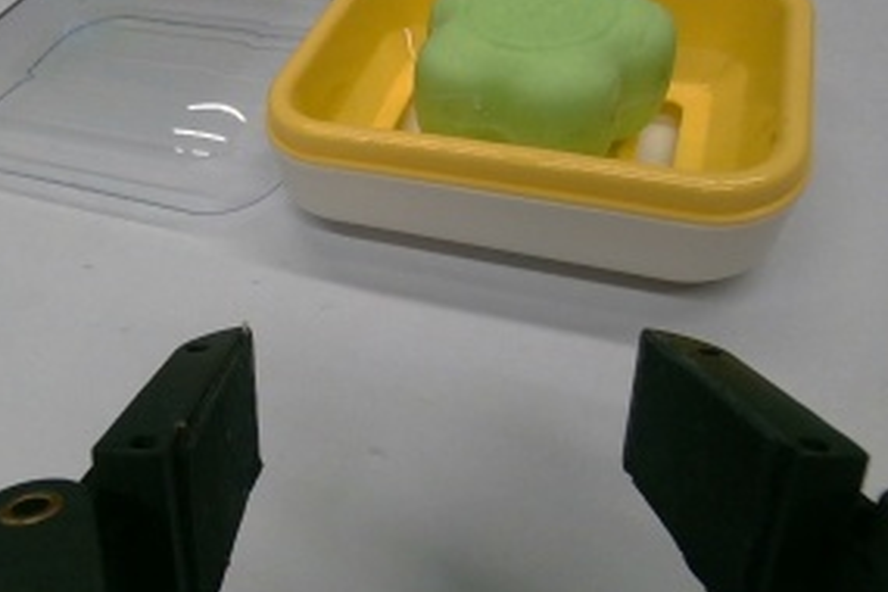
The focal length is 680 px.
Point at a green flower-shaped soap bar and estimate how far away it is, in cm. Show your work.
Position in the image: (549, 51)
Edges: (427, 43), (667, 76)
Size in the image = √((667 - 427)² + (76 - 43)²) = 242 px
Actual size ≈ 5.9 cm
Distance = focal length × actual size / size in the image = 680 × 5.9 / 242 = 16.6 cm
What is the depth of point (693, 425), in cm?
8.4
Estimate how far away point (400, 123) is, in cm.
20.7
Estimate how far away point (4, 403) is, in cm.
17.4
